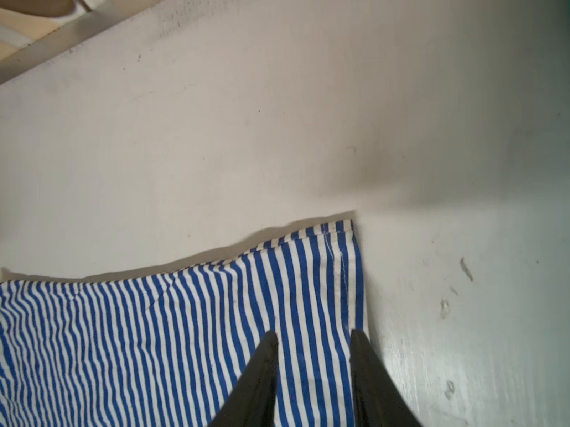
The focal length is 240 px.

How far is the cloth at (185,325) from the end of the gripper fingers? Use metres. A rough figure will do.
0.14 m
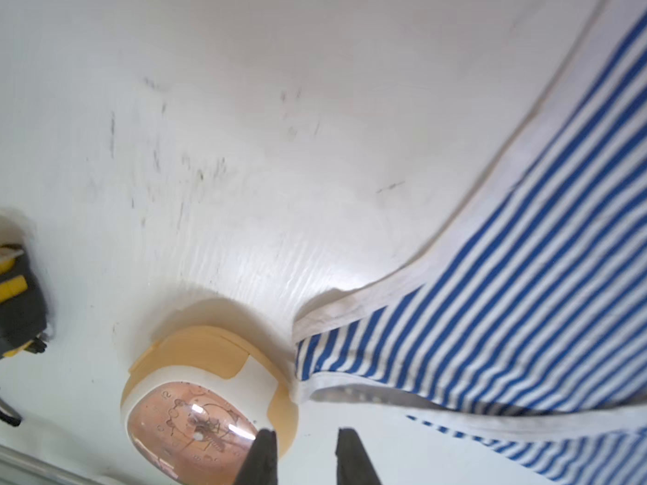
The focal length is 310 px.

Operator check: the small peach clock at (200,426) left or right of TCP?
left
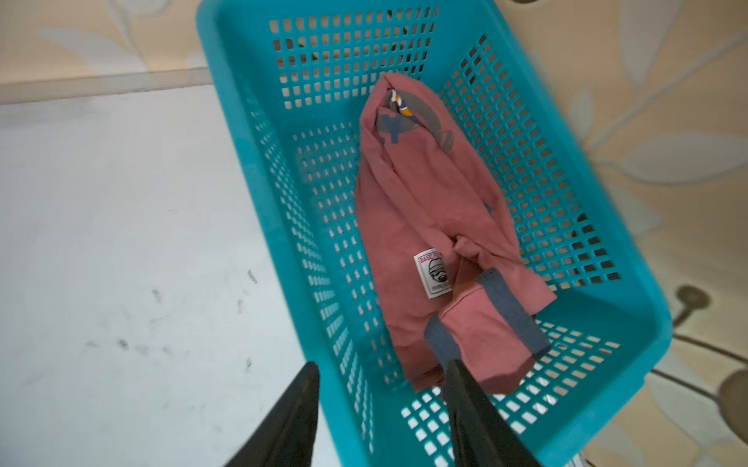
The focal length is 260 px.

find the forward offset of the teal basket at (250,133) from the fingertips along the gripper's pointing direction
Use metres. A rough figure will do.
0.11 m
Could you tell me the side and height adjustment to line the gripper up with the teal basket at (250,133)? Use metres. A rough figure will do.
0.08 m to the left / 0.06 m up
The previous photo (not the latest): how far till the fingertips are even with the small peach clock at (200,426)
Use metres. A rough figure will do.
0.06 m
